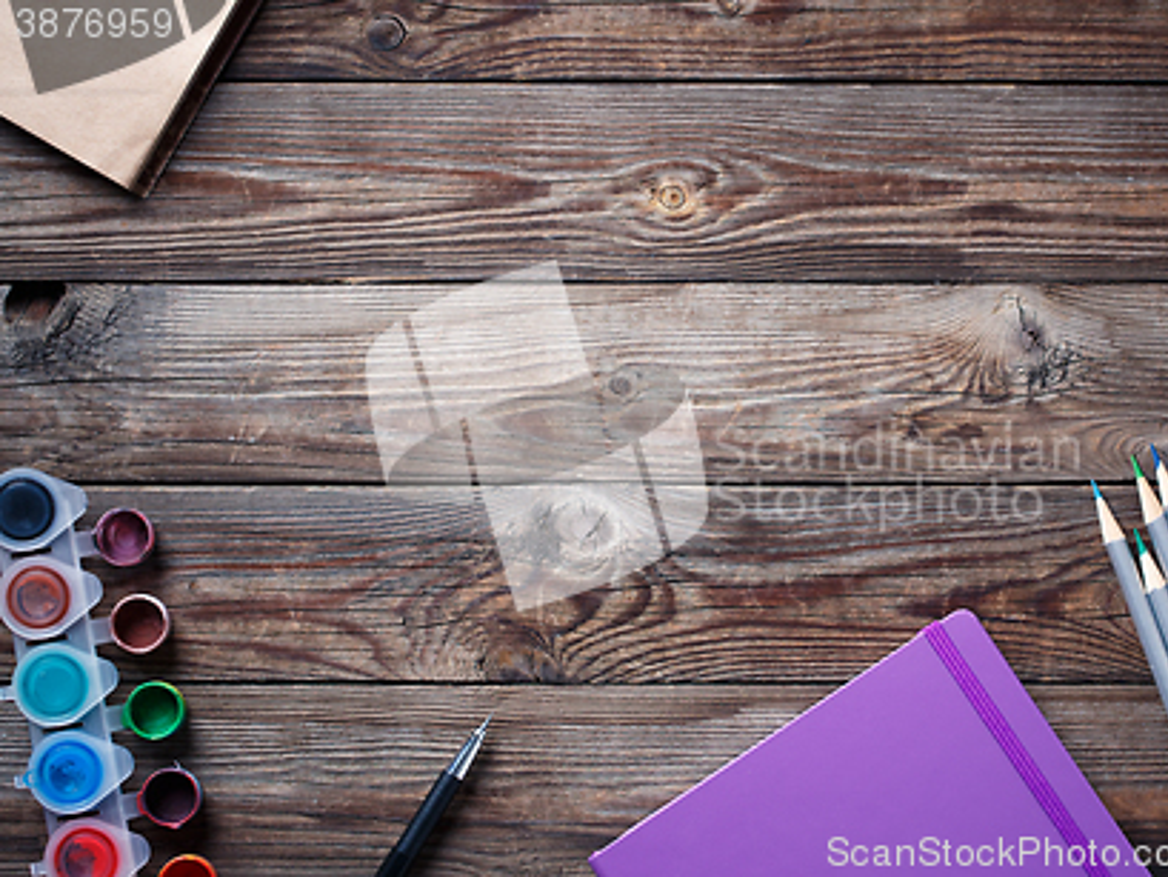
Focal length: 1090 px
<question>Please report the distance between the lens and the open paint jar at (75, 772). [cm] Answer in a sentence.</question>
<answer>That's 29.7 centimetres.</answer>
